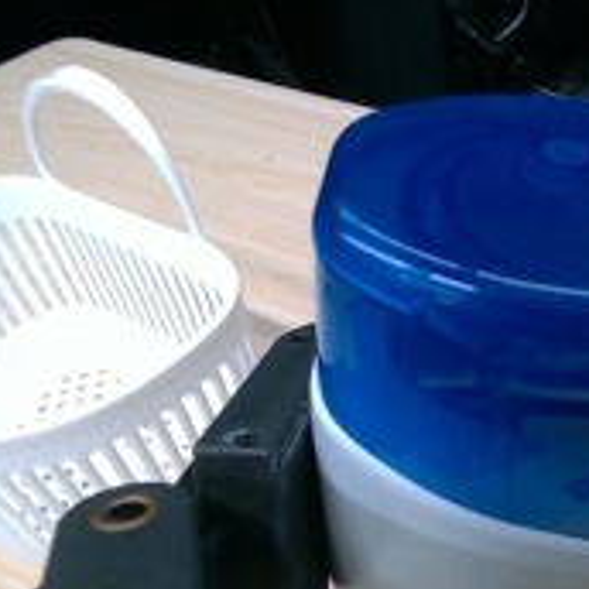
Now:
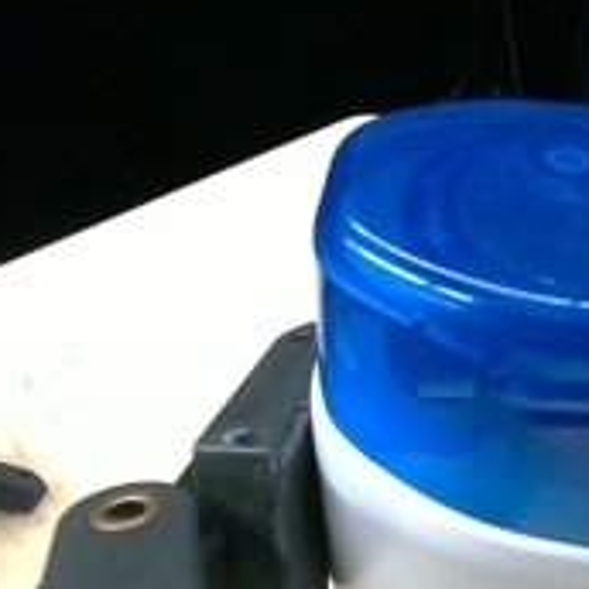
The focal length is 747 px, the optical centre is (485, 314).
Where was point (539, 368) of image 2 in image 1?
moved
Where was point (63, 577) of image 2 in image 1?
on the gripper
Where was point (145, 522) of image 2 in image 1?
on the gripper
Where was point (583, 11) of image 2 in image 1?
out of view
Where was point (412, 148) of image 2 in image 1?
on the gripper
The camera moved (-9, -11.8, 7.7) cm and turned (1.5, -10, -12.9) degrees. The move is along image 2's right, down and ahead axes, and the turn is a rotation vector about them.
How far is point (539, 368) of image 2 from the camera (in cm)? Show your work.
Match in image 1: it moved, so can't triangulate
Estimated depth ~ 6.0 cm
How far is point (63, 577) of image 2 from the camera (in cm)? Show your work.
Match in image 1: it moves with the camera, so can't triangulate
Estimated depth ~ 5.8 cm
